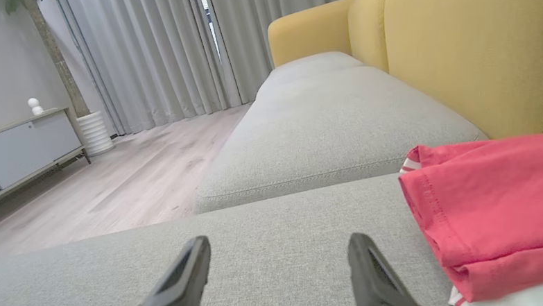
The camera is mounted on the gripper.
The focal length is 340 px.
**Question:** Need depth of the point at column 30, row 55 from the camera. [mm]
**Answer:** About 3133 mm from the camera.

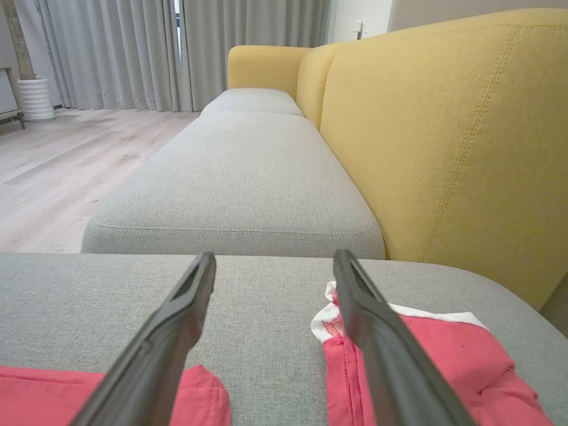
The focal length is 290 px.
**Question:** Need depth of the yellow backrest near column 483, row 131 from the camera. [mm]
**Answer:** About 408 mm from the camera.

